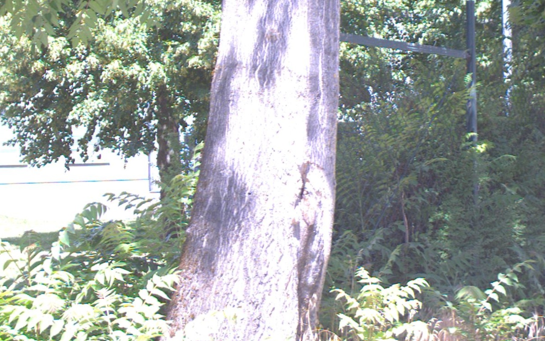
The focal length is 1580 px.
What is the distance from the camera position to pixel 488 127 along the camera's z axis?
30.4 feet

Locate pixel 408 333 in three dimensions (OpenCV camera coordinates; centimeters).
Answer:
(59, 70, 685)

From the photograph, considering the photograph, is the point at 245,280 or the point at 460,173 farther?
the point at 460,173

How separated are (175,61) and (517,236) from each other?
12.4 metres

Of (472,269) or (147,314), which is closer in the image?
(147,314)

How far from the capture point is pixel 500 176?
9067mm

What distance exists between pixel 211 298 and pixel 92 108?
1593 cm

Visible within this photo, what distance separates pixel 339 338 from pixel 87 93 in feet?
50.3

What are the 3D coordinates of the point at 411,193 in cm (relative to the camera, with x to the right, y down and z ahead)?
(73, 12, 832)

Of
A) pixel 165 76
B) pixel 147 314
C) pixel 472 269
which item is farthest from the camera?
pixel 165 76

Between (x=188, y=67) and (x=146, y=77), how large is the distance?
0.57m

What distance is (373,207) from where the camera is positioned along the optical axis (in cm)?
840

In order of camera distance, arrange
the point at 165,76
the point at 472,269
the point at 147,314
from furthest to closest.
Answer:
the point at 165,76 → the point at 472,269 → the point at 147,314

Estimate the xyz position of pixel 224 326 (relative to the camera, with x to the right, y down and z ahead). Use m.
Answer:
(-0.17, 0.56, 5.75)

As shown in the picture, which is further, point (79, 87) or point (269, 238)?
point (79, 87)

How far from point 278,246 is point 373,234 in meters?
2.46

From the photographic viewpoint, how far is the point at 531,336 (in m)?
8.08

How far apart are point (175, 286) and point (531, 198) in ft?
12.6

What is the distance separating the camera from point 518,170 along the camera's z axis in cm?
928

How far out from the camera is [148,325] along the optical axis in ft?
19.1

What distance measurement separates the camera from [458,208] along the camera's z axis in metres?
8.79

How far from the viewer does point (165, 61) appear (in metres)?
21.1

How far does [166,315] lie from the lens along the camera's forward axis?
5.90 meters
